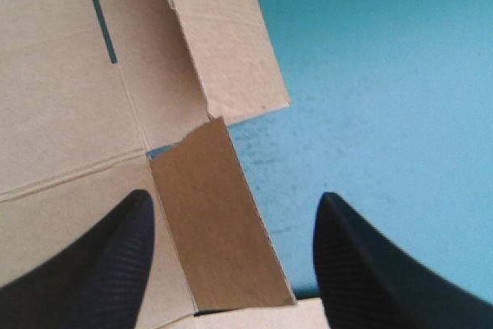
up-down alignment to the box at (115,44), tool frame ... up 0.9 inches
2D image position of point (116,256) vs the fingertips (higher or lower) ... lower
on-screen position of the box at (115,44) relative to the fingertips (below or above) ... above
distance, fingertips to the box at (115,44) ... 6.6 inches
